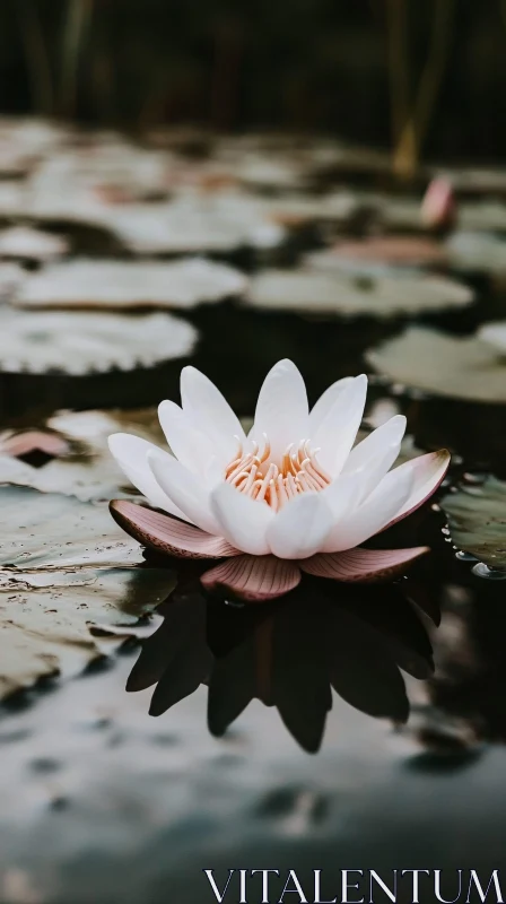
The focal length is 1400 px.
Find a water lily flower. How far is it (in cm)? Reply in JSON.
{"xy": [272, 486], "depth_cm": 58.7}
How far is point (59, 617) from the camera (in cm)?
55.3
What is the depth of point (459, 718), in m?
0.52
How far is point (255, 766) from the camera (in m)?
0.50
